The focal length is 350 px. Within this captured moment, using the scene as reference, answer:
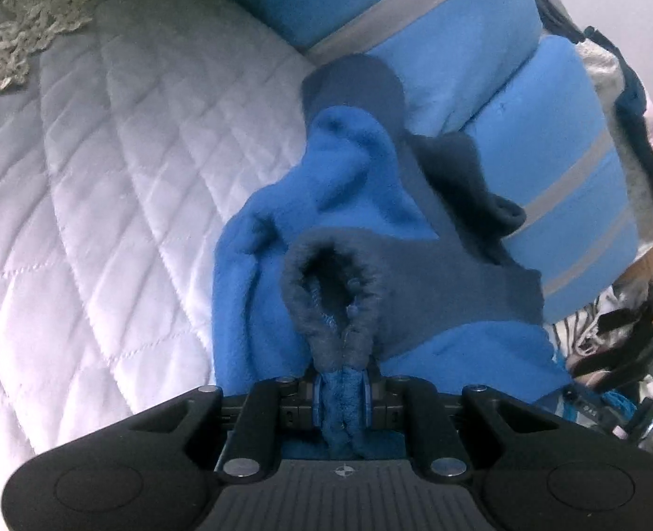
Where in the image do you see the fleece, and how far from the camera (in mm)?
[342,182], 200 mm

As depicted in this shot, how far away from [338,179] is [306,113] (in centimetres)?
12.9

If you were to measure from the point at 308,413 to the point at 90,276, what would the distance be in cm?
10.0

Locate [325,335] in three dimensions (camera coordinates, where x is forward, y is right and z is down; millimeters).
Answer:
(123, 0, 25)

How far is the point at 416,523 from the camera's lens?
4.3cm

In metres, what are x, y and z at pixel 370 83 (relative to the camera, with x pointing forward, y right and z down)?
(0.259, 0.034, -0.151)

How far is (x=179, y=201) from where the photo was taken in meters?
0.166

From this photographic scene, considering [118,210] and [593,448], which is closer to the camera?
[593,448]

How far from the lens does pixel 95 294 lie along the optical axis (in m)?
0.116

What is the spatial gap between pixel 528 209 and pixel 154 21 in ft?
1.808

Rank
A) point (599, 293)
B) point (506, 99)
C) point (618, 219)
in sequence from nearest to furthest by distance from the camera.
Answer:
point (506, 99) → point (618, 219) → point (599, 293)

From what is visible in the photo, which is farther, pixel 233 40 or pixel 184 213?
pixel 233 40

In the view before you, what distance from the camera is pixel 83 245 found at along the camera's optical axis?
0.119m

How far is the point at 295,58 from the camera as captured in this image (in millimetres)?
330

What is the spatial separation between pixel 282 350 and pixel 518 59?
0.469 metres

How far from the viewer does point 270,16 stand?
0.300 meters

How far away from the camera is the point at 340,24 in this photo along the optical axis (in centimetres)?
30.2

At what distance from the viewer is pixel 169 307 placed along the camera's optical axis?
0.139 metres
